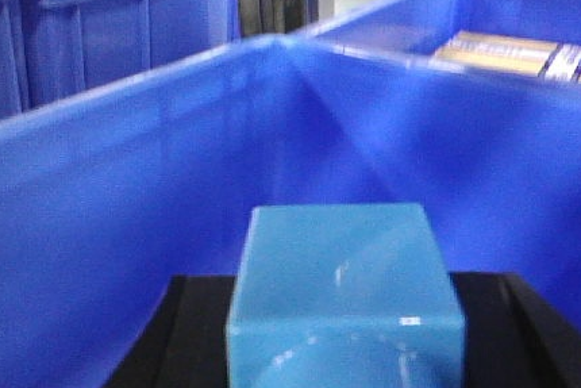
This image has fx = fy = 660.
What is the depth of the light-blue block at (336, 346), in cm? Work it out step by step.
True size ≈ 3.1 cm
Endpoints: (227, 348), (464, 344)
Size in pixels = sqrt((464 - 227)^2 + (348 - 344)^2) = 237 px
Distance = focal length * true size / size in pixels = 660 * 3.1 / 237 = 8.6 cm
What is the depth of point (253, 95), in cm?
48.1
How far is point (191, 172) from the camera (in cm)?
43.7
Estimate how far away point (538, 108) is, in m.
0.424
